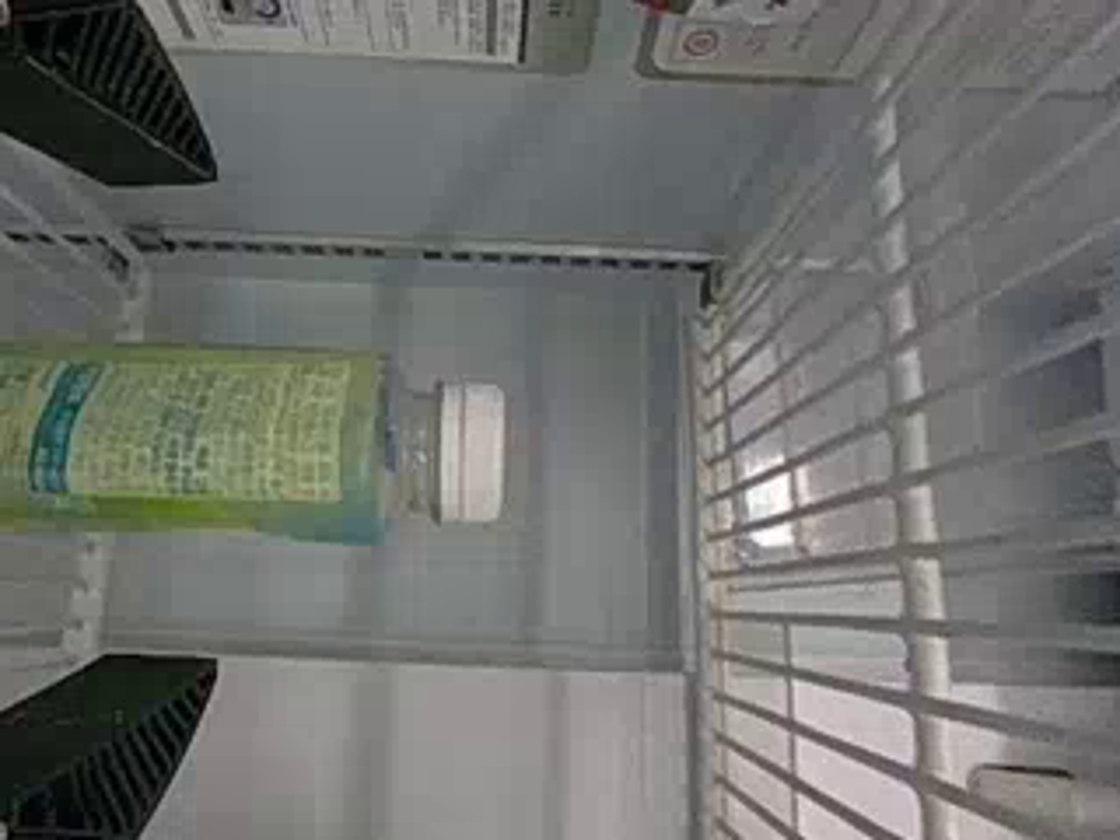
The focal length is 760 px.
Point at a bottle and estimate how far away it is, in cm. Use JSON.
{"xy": [29, 435], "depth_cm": 19.3}
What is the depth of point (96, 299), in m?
0.350
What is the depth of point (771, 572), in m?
0.268
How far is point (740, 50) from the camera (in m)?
0.224
